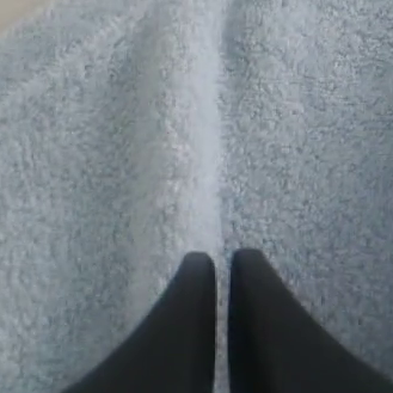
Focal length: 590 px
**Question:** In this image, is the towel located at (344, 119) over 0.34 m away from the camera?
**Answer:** No

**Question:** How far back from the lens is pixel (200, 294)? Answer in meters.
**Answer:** Close to 0.096 m.

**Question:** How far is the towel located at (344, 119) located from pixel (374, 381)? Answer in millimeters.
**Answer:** Around 142 mm, point to point.

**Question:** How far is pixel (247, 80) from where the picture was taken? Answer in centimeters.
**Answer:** Depth: 20.6 cm.

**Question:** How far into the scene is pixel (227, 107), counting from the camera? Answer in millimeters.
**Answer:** 203 mm from the camera.

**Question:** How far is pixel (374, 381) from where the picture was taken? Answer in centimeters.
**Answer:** It's about 7.1 cm away.

